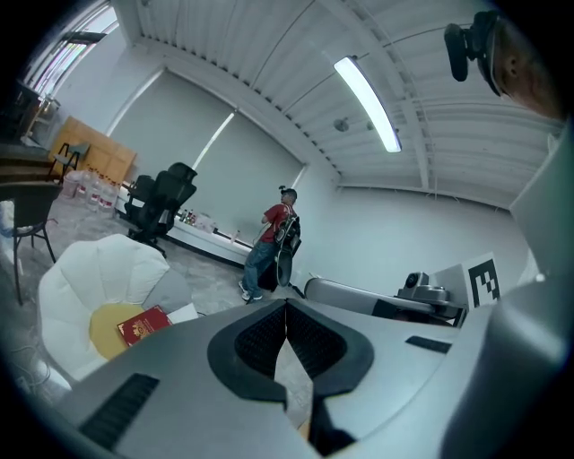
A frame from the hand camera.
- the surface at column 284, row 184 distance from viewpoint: 2.74 meters
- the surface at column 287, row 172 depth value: 2.70 meters
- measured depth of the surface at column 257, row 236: 2.72 meters
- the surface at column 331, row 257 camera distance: 2.62 meters
